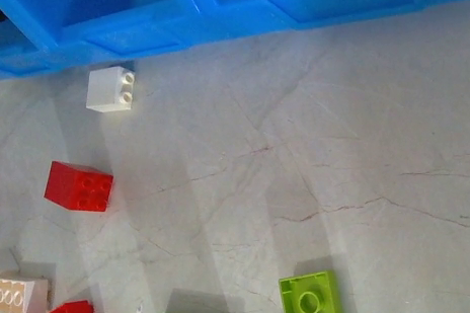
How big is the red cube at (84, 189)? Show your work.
Real size: about 4.9 cm
Endpoints: (47, 181), (108, 195)
Apparent size = sqrt((108 - 47)^2 + (195 - 181)^2) = 63 px
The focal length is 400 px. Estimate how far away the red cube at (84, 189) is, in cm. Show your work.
Distance = focal length * real size / apparent size = 400 * 4.9 / 63 = 31.1 cm
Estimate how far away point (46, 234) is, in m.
0.373
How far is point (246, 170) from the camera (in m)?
0.262
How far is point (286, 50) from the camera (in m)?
0.254
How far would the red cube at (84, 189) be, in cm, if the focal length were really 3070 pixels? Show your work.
Distance = focal length * real size / apparent size = 3070 * 4.9 / 63 = 238.8 cm
